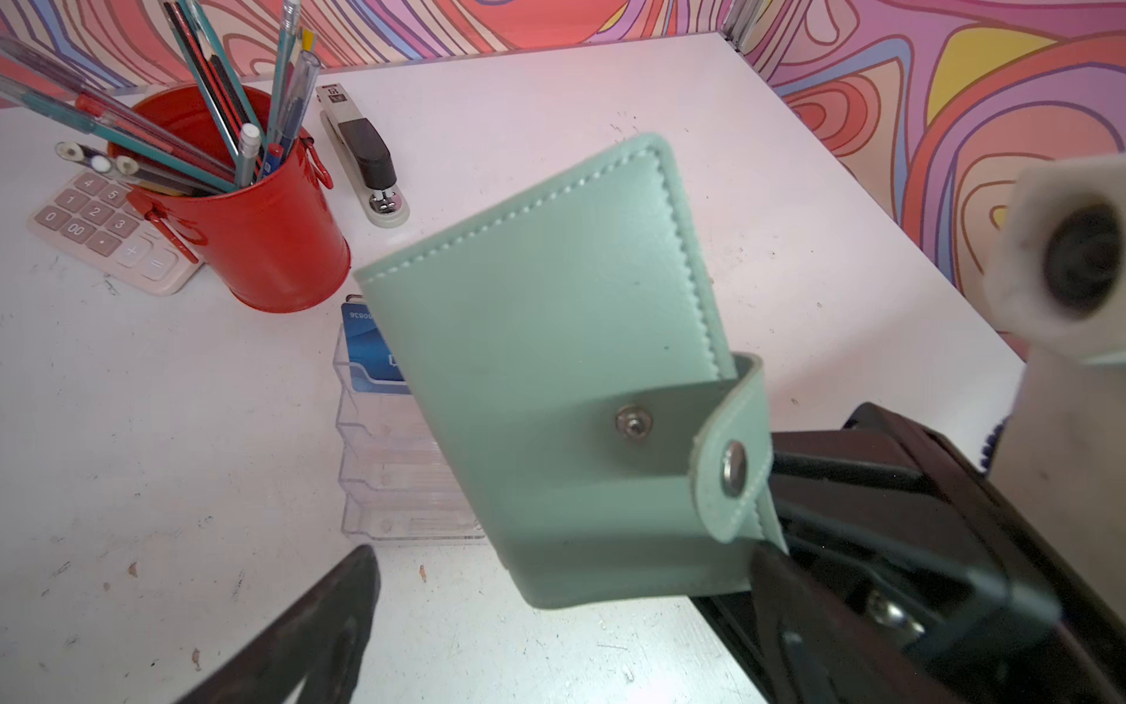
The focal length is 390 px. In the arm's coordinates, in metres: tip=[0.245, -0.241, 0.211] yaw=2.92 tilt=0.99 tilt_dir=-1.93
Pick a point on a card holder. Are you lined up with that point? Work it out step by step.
Card holder: at (592, 404)
Spot straight below the gripper: (549, 576)
Error right in the image ≈ 0.002 m
Error up in the image ≈ 0.032 m
Image right, in the arm's axes = (cos(yaw), sin(yaw)) = (cos(2.92), sin(2.92)) = (-0.976, 0.220)
Image up, in the arm's axes = (-sin(yaw), cos(yaw)) = (-0.220, -0.976)
Move = error right × image right + error up × image up = 0.002 × (-0.976, 0.220) + 0.032 × (-0.220, -0.976) = (-0.009, -0.031) m
Goal = tip + move = (0.245, -0.241) + (-0.009, -0.031) = (0.236, -0.272) m
Length of the move = √((-0.009)² + (-0.031)²) = 0.032 m
Lined up (within 0.02 m)? 0.032 ≥ 0.02, so no
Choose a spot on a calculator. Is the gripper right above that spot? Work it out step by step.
Calculator: at (115, 238)
Spot straight below the gripper: (549, 576)
Error right in the image ≈ -0.306 m
Error up in the image ≈ 0.214 m
Image right, in the arm's axes = (cos(yaw), sin(yaw)) = (cos(2.92), sin(2.92)) = (-0.976, 0.220)
Image up, in the arm's axes = (-sin(yaw), cos(yaw)) = (-0.220, -0.976)
Move = error right × image right + error up × image up = -0.306 × (-0.976, 0.220) + 0.214 × (-0.220, -0.976) = (0.252, -0.276) m
Goal = tip + move = (0.245, -0.241) + (0.252, -0.276) = (0.497, -0.517) m
Length of the move = √(0.252² + (-0.276)²) = 0.374 m
Lined up (within 0.02 m)? 0.374 ≥ 0.02, so no
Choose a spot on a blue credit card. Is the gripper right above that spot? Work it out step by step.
Blue credit card: at (377, 377)
Spot straight below the gripper: (549, 576)
Error right in the image ≈ -0.083 m
Error up in the image ≈ 0.096 m
Image right, in the arm's axes = (cos(yaw), sin(yaw)) = (cos(2.92), sin(2.92)) = (-0.976, 0.220)
Image up, in the arm's axes = (-sin(yaw), cos(yaw)) = (-0.220, -0.976)
Move = error right × image right + error up × image up = -0.083 × (-0.976, 0.220) + 0.096 × (-0.220, -0.976) = (0.060, -0.112) m
Goal = tip + move = (0.245, -0.241) + (0.060, -0.112) = (0.305, -0.353) m
Length of the move = √(0.060² + (-0.112)²) = 0.127 m
Lined up (within 0.02 m)? 0.127 ≥ 0.02, so no
